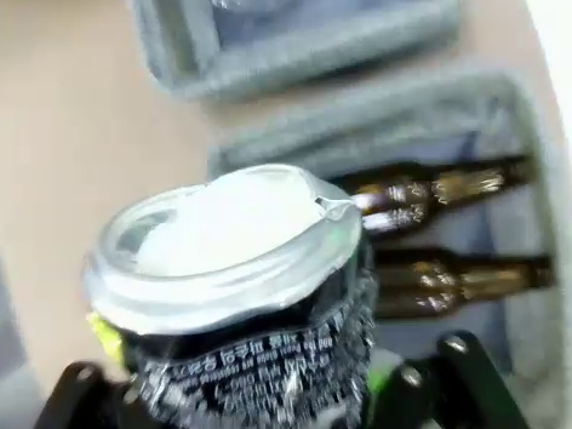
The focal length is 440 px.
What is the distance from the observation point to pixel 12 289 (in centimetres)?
45.1

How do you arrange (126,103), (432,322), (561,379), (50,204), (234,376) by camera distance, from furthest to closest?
(50,204), (126,103), (432,322), (561,379), (234,376)

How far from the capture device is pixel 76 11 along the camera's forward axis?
37.6 centimetres

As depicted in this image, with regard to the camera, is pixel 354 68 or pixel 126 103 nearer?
pixel 354 68

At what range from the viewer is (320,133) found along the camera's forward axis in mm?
295

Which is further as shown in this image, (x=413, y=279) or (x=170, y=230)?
(x=413, y=279)

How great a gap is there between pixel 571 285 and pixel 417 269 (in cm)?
10.9

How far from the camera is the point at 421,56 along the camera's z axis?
1.037 feet

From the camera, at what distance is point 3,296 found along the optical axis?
1680 mm

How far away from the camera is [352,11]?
314 millimetres

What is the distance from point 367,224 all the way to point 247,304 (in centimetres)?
22.3

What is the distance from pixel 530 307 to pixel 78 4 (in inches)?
19.73

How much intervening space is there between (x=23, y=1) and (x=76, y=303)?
347 mm

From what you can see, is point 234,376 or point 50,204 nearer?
point 234,376

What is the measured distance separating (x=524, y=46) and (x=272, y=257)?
0.320 metres

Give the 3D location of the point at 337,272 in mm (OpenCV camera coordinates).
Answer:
(10, 11, 85)

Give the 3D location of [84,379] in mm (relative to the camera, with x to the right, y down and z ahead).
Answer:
(-52, 44, 101)

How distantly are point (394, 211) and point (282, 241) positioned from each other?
216 millimetres

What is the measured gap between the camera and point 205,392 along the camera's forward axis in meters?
0.082

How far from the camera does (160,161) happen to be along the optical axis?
37.7cm

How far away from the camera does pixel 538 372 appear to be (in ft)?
0.984

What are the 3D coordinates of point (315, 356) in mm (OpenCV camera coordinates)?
(6, 28, 84)

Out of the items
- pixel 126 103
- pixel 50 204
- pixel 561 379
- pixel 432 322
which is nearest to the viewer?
pixel 561 379
